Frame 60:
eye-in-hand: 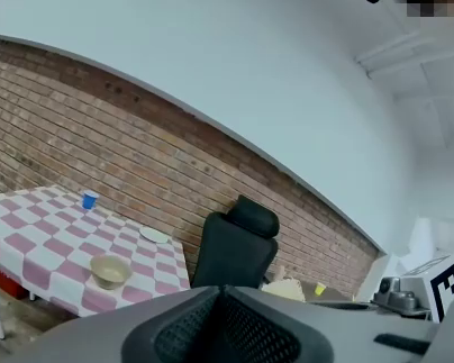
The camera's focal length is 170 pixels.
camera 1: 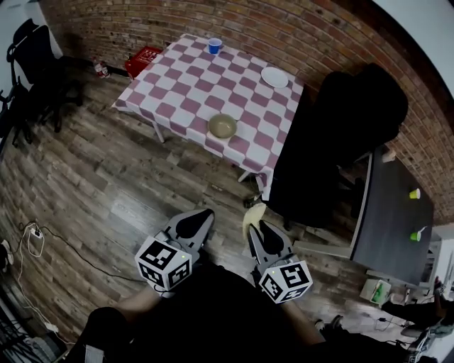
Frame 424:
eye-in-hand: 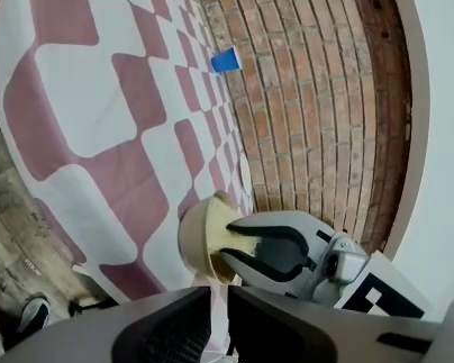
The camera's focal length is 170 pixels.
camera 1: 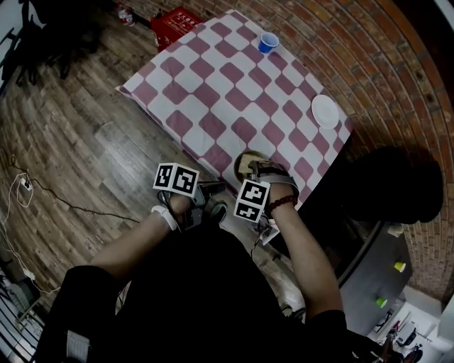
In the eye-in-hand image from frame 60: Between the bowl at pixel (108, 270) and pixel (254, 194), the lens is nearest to the bowl at pixel (108, 270).
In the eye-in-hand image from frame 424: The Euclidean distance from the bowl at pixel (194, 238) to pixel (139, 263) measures 6 centimetres.
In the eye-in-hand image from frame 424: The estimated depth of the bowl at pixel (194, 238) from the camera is 17 centimetres.
